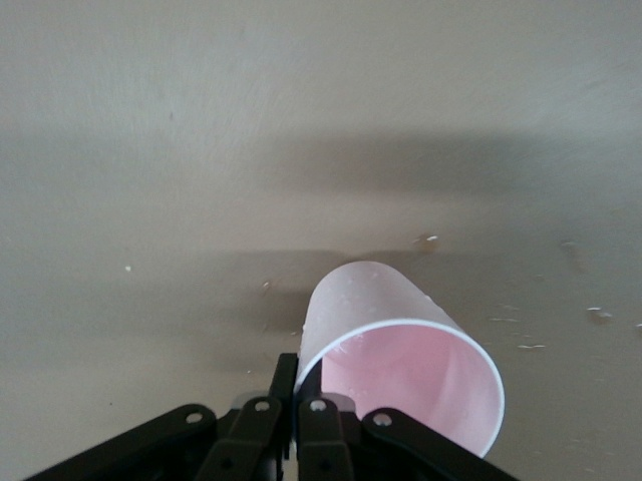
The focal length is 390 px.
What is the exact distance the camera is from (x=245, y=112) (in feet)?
0.676

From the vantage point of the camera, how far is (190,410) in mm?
112

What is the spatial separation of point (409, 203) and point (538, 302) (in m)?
0.102

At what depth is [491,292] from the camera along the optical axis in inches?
9.23

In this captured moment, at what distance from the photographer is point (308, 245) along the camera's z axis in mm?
226

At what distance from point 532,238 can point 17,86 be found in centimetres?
29.3

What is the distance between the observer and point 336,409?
11.8cm

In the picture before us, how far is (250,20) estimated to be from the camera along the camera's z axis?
0.194 meters

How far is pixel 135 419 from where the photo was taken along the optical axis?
0.852 feet

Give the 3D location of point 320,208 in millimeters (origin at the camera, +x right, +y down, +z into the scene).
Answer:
(-2, -20, 220)

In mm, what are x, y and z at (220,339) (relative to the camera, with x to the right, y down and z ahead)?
(-65, 59, 243)

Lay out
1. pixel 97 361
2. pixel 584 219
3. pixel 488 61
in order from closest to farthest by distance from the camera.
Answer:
pixel 488 61, pixel 584 219, pixel 97 361

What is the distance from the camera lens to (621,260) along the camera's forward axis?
22.9 centimetres

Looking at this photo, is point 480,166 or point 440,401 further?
point 480,166

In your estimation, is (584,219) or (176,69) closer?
(176,69)

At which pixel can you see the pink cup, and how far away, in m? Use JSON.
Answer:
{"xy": [402, 362], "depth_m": 0.207}

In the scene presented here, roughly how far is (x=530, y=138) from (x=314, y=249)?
13.3cm

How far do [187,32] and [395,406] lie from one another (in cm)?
21.3
